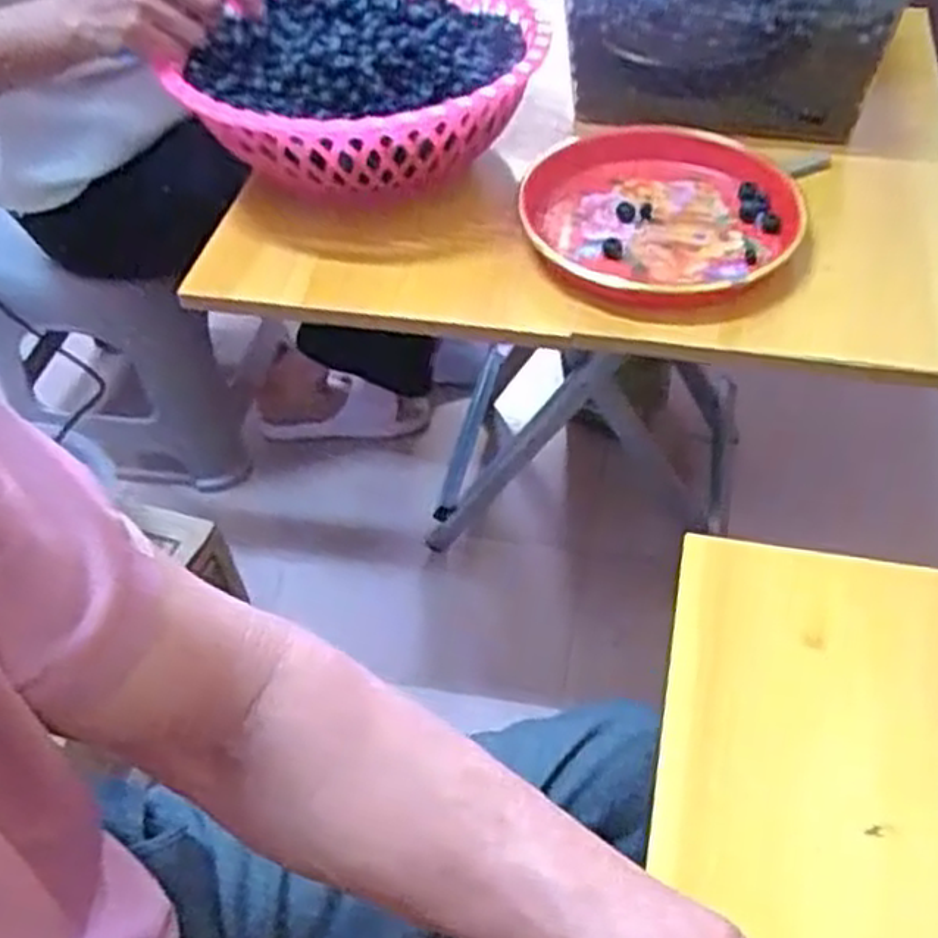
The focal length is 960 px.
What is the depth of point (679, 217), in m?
0.737
